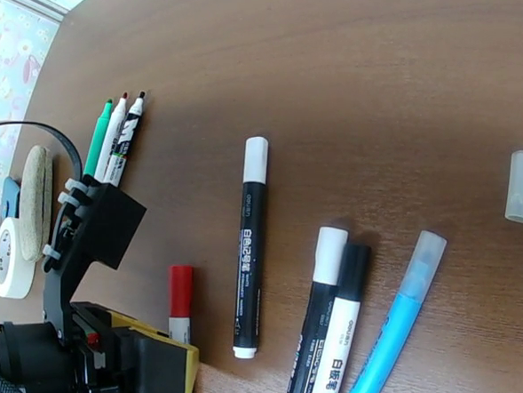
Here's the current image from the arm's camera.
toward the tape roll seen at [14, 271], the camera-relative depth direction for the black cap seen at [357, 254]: farther
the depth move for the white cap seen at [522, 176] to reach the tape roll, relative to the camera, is farther
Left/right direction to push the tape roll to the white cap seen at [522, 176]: right.
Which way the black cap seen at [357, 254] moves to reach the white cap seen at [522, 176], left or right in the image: right.
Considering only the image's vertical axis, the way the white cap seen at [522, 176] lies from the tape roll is up.
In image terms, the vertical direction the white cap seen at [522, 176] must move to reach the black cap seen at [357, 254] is down.
